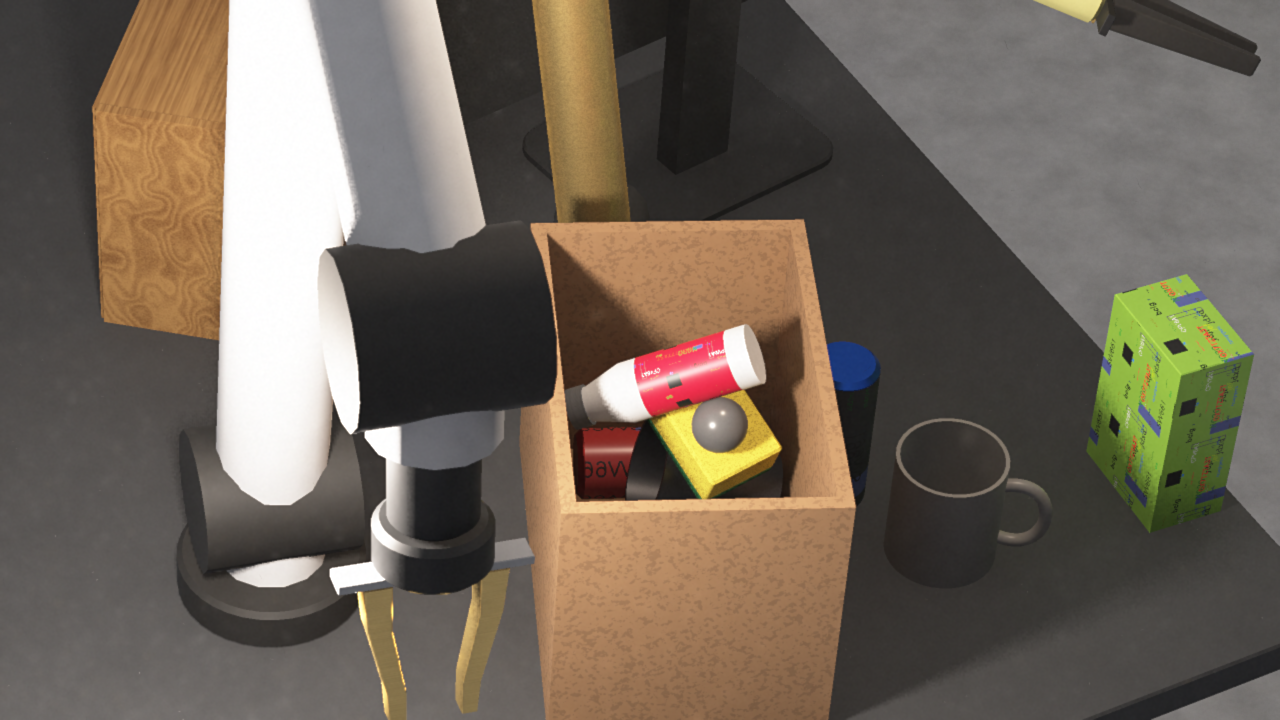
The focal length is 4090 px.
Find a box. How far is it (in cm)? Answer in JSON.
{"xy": [1169, 402], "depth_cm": 299.7}
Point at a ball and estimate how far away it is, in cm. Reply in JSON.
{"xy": [719, 425], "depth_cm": 288.0}
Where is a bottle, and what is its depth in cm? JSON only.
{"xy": [670, 379], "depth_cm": 287.5}
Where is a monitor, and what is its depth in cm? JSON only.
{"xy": [670, 118], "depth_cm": 331.6}
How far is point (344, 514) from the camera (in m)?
2.892
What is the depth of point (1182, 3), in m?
4.651
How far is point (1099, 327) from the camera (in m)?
4.230
